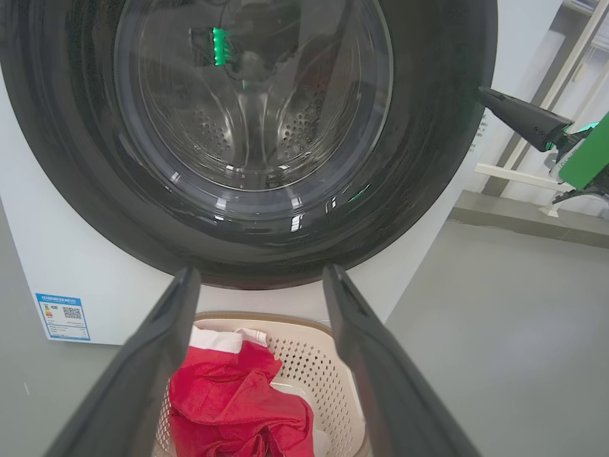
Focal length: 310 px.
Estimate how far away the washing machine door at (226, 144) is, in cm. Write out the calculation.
Physical span ≈ 48.5 cm
Endpoints: (28, 144), (472, 144)
Apparent span = 472 − 28 = 444 px
Depth = focal length × physical span / apparent span = 310 × 48.5 / 444 = 33.9 cm
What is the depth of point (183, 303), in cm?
8.7
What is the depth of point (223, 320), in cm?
51.5
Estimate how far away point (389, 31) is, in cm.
30.0
